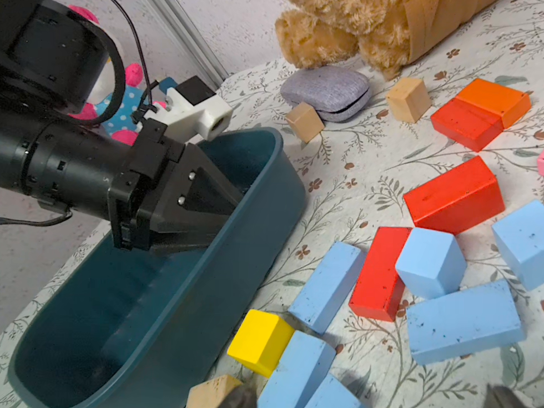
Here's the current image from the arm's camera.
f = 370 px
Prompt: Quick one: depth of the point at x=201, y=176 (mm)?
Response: 316 millimeters, roughly.

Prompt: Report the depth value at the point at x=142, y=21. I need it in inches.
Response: The camera is 30.3 inches from the point at x=142, y=21.

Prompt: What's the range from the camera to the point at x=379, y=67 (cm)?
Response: Roughly 41.6 centimeters from the viewpoint.

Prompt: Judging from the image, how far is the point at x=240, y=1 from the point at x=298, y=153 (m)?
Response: I'd say 0.403 meters.

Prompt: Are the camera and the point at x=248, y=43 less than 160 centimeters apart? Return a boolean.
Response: True

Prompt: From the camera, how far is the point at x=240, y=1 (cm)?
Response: Close to 70.7 centimeters.

